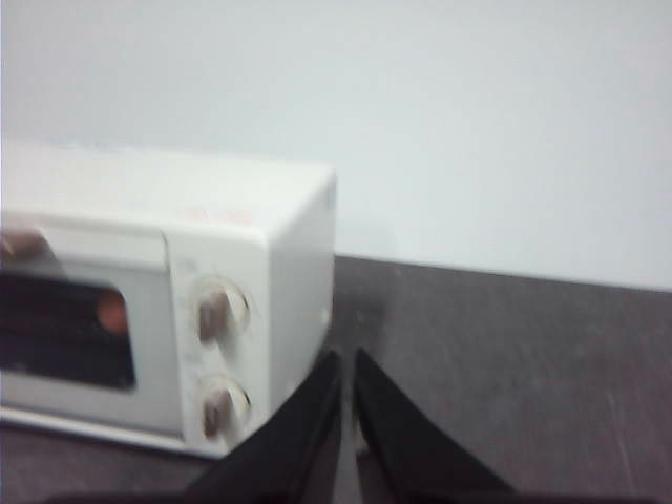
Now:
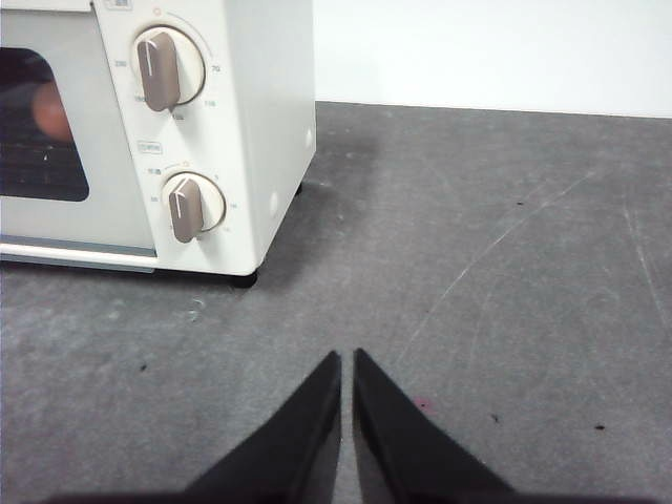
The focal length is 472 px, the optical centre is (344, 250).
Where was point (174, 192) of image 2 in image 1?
[211, 404]
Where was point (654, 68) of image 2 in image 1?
[639, 245]
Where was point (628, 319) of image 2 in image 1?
out of view
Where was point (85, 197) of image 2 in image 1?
[133, 390]
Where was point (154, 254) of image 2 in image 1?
[182, 439]
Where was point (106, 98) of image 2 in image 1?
[165, 322]
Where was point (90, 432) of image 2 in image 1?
out of view
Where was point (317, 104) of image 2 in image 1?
[334, 258]
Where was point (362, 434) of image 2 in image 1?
on the gripper
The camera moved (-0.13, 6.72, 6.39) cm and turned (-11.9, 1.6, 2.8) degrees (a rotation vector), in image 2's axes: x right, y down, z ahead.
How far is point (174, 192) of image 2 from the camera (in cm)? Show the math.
Match in image 1: (211, 404)
Lens distortion: small
Corrected for the turn = (211, 404) rotated by (11.9, -1.6, -2.8) degrees = (208, 308)
Parallax in y = 308 - 192 = 116 px
Pixels from centre = 308 - 250 = 58 px
Depth = (focal length * move down - pixels from centre * move ahead) / parallax = (472 * 6.72 - 58 * 6.39) / 116 = (3171.84 - 370.62) / 116 = 2801.22 / 116 = 24.1 cm
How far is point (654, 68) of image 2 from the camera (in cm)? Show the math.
Match in image 1: (639, 245)
Lens distortion: small
Corrected for the turn = (639, 245) rotated by (11.9, -1.6, -2.8) degrees = (626, 132)
Parallax in y = 132 - 68 = 64 px
Pixels from centre = 132 - 250 = -118 px
Depth = (focal length * move down - pixels from centre * move ahead) / parallax = (472 * 6.72 - (-118) * 6.39) / 64 = (3171.84 - (-754.02)) / 64 = 3925.86 / 64 = 61.3 cm
